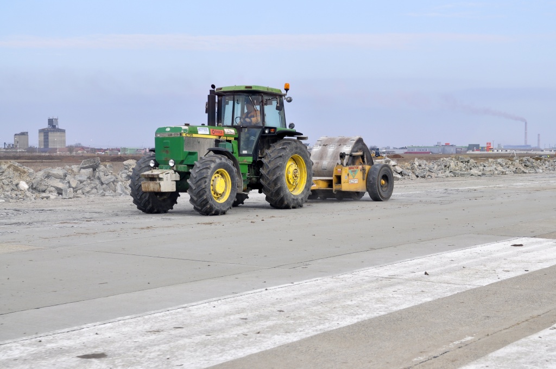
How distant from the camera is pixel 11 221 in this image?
14.7 metres

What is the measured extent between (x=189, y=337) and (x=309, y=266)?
146 inches

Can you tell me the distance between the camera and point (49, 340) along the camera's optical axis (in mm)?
5727

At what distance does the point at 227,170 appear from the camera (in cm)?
1611

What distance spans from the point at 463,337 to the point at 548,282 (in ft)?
9.26

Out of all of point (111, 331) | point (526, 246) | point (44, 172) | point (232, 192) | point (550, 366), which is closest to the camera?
point (550, 366)

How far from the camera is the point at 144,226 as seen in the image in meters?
14.0

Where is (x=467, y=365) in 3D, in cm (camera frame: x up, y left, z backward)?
(-129, -135, -507)

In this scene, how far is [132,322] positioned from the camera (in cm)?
632

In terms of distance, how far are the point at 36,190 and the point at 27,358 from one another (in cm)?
1974

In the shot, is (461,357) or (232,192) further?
(232,192)

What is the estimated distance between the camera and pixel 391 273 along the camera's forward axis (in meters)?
8.65

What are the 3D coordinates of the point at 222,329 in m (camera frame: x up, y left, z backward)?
(-1.23, 0.47, -6.05)

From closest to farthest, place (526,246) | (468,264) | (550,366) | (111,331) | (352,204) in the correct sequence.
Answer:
1. (550,366)
2. (111,331)
3. (468,264)
4. (526,246)
5. (352,204)

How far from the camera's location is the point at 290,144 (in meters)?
18.0

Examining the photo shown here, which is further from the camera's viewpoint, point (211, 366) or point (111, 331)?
point (111, 331)

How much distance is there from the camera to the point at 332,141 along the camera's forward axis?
21.2m

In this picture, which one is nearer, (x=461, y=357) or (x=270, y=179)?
(x=461, y=357)

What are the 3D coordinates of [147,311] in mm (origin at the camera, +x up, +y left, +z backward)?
(-1205, 1241, -6773)

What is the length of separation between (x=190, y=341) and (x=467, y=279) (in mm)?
3937

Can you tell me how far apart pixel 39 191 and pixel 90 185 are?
1943mm

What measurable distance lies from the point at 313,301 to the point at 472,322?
1.59m

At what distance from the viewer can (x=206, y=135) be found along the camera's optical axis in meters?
16.8
